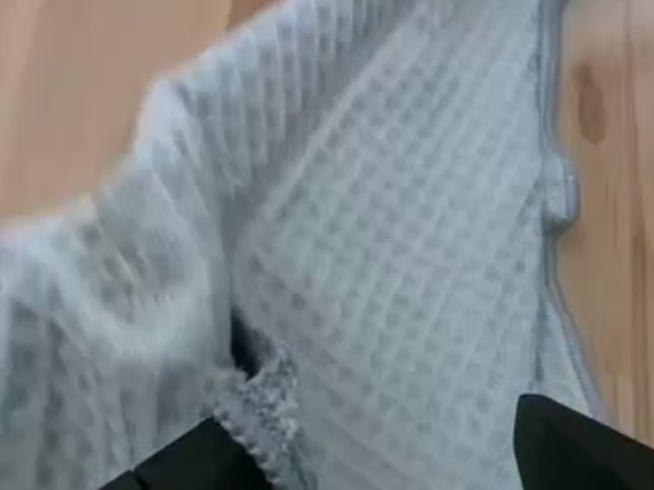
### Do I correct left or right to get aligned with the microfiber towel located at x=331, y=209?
left

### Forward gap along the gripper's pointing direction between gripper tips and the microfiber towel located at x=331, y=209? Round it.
8 centimetres

